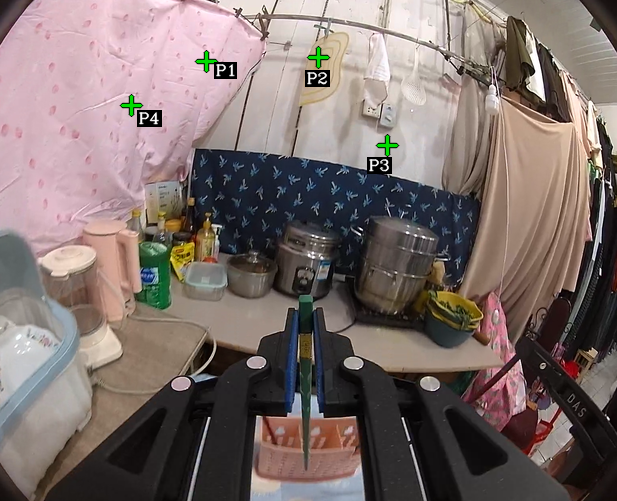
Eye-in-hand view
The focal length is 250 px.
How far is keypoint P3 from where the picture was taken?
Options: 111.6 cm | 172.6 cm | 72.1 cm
111.6 cm
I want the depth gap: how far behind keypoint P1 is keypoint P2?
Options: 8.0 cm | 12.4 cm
12.4 cm
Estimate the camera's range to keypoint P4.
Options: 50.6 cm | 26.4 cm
50.6 cm
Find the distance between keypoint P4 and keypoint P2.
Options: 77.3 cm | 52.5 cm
77.3 cm
